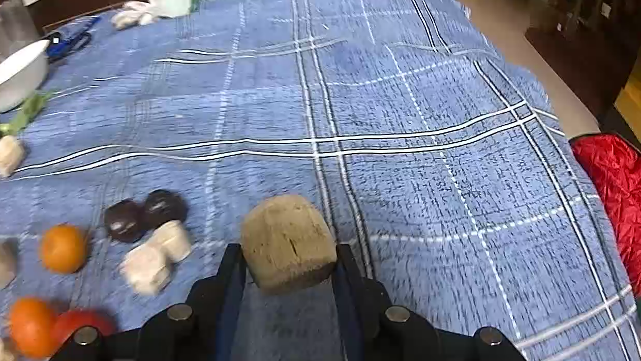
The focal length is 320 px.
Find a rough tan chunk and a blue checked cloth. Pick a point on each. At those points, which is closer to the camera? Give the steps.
Rough tan chunk: pixel (288, 249), depth: about 10.4 cm
Blue checked cloth: pixel (420, 169), depth: about 19.3 cm
Compare the depths: 10.4 < 19.3
Closer: rough tan chunk
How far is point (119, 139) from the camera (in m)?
0.239
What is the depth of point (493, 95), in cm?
20.7
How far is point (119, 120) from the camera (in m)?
0.257
